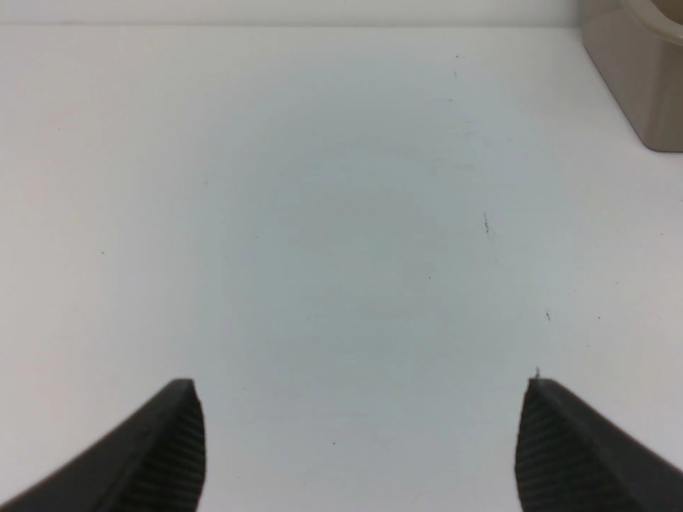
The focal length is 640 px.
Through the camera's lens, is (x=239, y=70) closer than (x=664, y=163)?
No

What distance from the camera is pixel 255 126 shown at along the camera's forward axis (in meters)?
0.431

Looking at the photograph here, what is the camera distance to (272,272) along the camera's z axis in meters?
0.331

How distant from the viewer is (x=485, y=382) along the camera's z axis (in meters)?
0.283

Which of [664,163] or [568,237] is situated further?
[664,163]

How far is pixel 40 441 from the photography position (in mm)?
259

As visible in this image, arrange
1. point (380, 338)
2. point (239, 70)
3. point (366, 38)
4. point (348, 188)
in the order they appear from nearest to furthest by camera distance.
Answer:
point (380, 338) → point (348, 188) → point (239, 70) → point (366, 38)

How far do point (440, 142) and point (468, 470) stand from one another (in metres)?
0.233

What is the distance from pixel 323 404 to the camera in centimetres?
27.3

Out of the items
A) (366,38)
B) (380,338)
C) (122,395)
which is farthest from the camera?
(366,38)

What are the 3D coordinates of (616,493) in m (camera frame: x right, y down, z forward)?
(0.035, 0.030, 0.081)

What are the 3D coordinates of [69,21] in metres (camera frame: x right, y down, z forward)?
(-0.226, -0.195, 0.543)

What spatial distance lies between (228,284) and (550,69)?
319mm

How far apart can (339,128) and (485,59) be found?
0.154 metres

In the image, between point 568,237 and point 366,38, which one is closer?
point 568,237

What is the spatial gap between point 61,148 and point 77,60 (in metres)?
0.123

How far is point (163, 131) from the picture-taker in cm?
42.6

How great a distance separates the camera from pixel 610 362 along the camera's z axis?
29.1cm

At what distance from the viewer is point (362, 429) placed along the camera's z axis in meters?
0.264

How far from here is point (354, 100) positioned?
0.458 m

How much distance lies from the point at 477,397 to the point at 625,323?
0.292 feet

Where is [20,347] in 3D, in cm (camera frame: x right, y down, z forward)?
(-14.5, 4.1, 29.3)

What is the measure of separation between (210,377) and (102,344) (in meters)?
0.055
